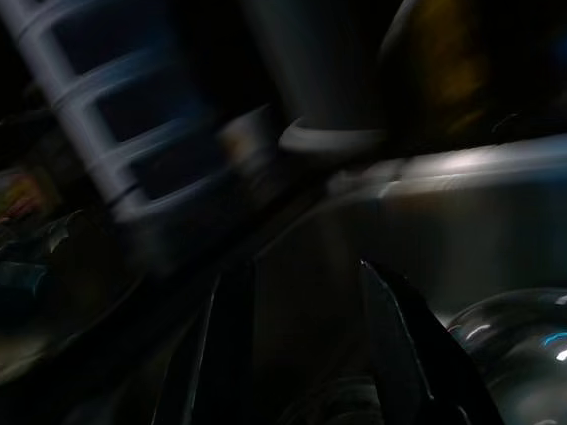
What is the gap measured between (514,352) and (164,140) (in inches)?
19.91

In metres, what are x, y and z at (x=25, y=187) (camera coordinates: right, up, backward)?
(-0.590, 0.058, -0.907)

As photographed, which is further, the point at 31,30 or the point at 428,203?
the point at 31,30

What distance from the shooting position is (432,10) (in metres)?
0.388

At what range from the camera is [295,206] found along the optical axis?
0.460m

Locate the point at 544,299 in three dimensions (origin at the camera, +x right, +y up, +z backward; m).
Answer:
(0.224, -0.075, -0.349)

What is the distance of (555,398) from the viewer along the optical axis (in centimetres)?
31.5

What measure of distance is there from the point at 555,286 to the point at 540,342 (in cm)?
5.0

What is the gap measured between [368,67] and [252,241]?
0.230 meters

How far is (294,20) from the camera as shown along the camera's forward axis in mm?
419

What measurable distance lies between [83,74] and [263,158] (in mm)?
281

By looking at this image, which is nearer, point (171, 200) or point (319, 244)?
point (319, 244)

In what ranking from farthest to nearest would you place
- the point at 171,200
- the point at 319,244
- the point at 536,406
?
the point at 171,200 > the point at 319,244 > the point at 536,406

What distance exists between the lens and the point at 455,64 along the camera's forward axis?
40.5cm

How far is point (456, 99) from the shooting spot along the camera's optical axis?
1.373ft

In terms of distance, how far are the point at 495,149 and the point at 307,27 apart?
0.722ft

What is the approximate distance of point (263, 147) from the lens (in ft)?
2.087

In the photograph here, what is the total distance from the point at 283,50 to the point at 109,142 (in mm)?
303

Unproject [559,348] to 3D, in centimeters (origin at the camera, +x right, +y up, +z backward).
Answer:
(22.1, -10.9, -32.6)

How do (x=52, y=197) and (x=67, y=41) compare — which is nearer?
(x=67, y=41)

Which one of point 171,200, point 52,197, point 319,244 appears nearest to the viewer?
point 319,244

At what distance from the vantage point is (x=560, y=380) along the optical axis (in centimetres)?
31.8

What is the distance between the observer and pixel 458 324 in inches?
15.39
